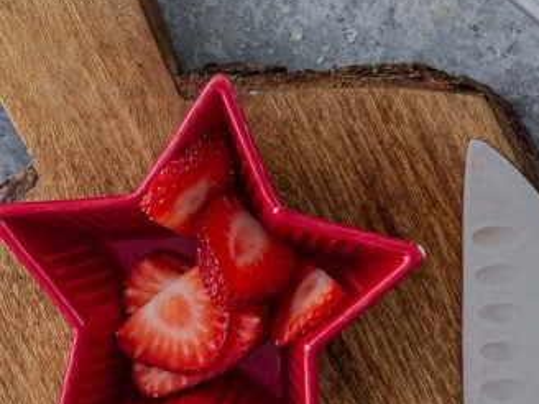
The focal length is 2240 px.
**Give me the width of the sliced strawberry near x=178, y=327, please. No need to be exact. Reply in plain English.**
That'd be about 3cm.

**If you measured straight from the halved strawberry near x=240, y=253 to the sliced strawberry near x=178, y=327 with a ruler, what would you get? No need to be exact. Reply in plain English.**
Roughly 3cm.

